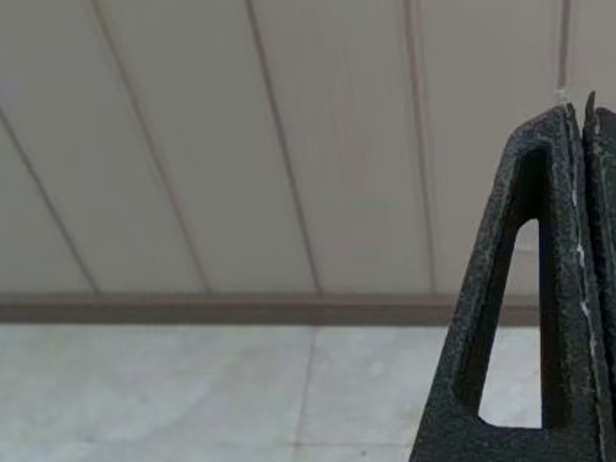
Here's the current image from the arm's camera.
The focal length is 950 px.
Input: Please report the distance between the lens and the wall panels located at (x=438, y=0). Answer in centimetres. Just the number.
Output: 68.9
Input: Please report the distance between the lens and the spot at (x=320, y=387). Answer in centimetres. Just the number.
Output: 97.1
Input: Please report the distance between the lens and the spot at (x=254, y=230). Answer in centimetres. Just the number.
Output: 92.7
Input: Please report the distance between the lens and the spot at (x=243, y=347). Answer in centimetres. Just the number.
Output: 101.3
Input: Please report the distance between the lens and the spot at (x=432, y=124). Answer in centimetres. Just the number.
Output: 78.7
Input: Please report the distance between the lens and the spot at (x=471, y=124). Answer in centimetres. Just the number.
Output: 78.1
